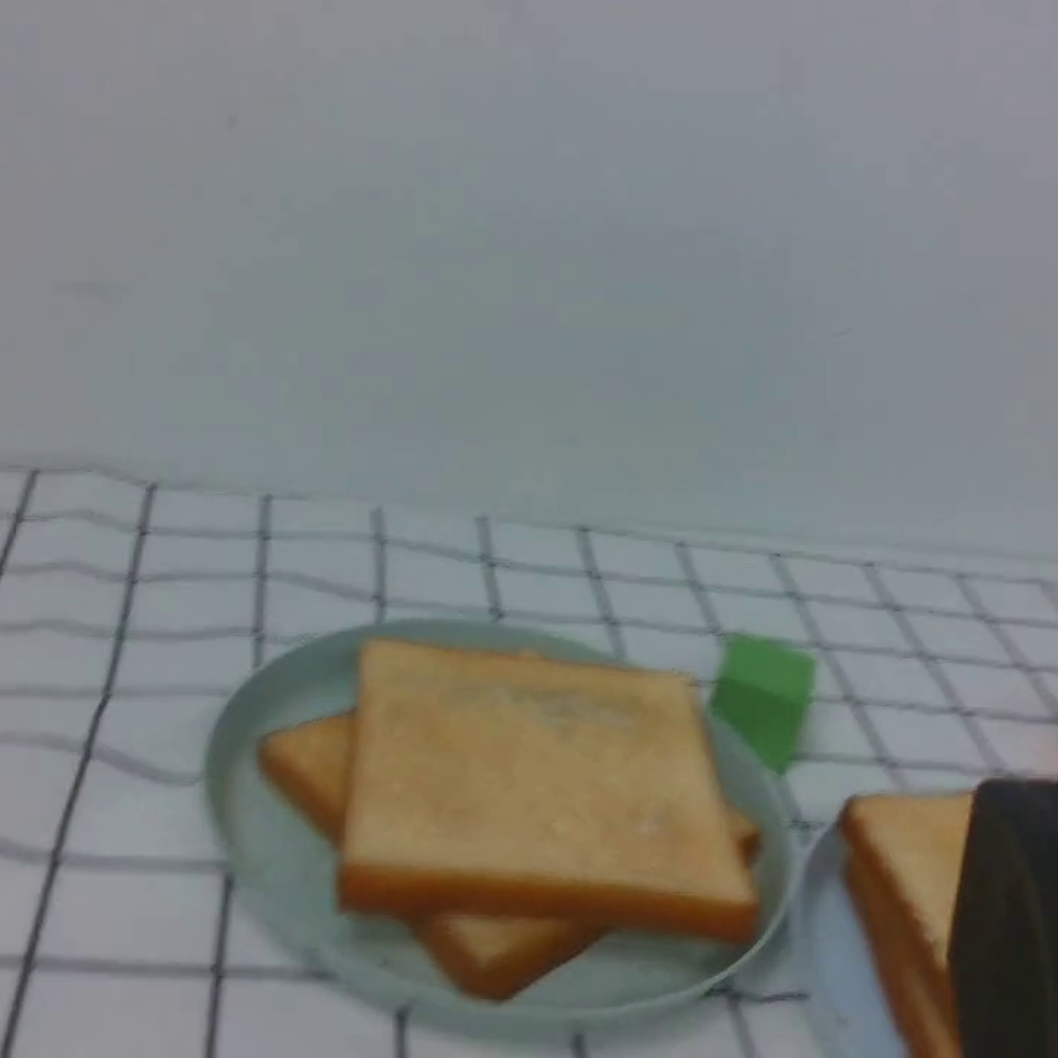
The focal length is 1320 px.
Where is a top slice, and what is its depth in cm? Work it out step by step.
Pixel: (537, 798)
Opposite edges: (350, 773), (724, 810)
Size in pixels = sqrt((724 - 350)^2 + (810 - 773)^2) = 376 px
Real size: about 11.2 cm
Depth = focal length * real size / size in pixels = 1320 * 11.2 / 376 = 39.3 cm
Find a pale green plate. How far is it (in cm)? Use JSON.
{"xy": [641, 974], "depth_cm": 37.9}
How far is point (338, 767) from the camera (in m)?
0.407
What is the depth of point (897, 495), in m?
0.648
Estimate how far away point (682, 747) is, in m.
0.423
